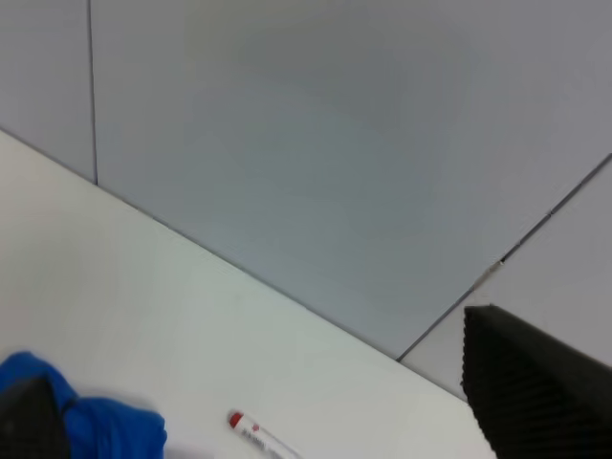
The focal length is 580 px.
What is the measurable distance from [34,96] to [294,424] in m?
0.42

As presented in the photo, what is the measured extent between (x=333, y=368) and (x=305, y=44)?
375 mm

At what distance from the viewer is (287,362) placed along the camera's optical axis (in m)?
0.62

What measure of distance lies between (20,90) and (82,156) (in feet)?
0.29

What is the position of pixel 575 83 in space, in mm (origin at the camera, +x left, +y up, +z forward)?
(-142, 78, 314)

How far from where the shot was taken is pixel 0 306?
56.0 centimetres

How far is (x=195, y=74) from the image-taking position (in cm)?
46.0

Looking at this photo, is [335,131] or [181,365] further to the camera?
[181,365]

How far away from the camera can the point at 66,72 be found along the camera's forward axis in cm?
54.1

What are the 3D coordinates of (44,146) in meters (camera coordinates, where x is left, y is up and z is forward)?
(0.294, 0.093, 0.655)

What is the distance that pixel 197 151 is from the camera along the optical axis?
1.758 feet

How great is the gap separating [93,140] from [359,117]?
32.0cm

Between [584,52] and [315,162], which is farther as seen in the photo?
[315,162]

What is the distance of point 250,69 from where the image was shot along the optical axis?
42.7cm

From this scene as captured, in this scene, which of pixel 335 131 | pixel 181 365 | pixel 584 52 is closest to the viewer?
pixel 584 52

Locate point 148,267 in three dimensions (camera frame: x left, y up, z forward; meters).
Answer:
(0.173, -0.041, 0.636)

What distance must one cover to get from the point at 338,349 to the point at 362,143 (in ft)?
0.98

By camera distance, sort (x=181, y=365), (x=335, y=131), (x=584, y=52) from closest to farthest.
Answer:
(x=584, y=52), (x=335, y=131), (x=181, y=365)

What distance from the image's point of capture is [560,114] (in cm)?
33.1

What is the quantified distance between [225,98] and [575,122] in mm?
259

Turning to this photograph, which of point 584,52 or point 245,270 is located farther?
point 245,270

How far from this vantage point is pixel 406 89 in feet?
1.22

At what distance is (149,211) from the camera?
65.6 cm
